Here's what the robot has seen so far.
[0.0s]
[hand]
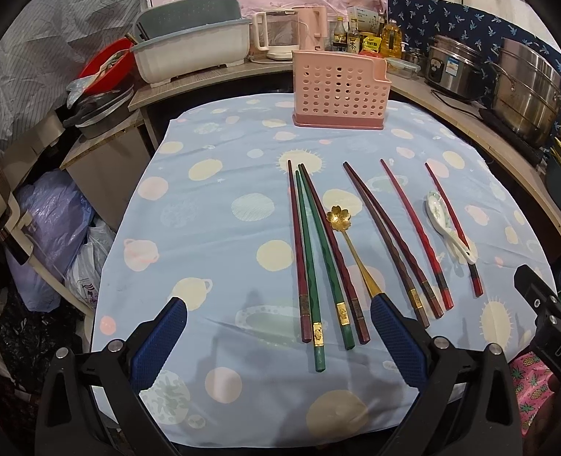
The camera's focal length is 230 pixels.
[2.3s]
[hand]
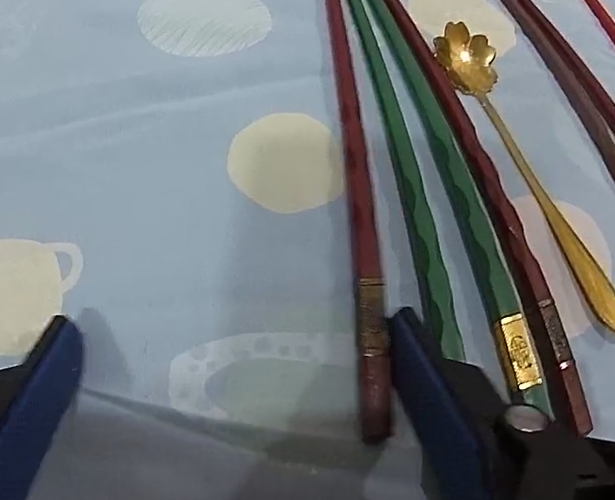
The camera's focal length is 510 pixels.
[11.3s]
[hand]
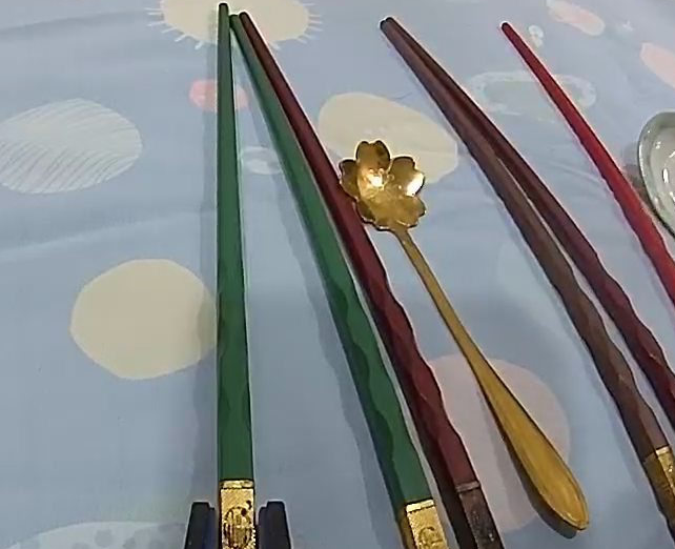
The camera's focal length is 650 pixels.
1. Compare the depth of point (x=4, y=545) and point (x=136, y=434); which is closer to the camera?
point (x=4, y=545)
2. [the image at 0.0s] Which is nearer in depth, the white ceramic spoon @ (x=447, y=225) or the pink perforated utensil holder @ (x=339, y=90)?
the white ceramic spoon
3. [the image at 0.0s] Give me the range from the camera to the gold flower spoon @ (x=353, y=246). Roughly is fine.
9 inches
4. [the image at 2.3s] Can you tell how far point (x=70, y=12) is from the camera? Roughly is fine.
7 inches
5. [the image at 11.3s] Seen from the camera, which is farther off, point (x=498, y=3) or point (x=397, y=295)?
point (x=498, y=3)
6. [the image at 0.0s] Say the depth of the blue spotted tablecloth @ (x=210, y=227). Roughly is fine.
9 inches
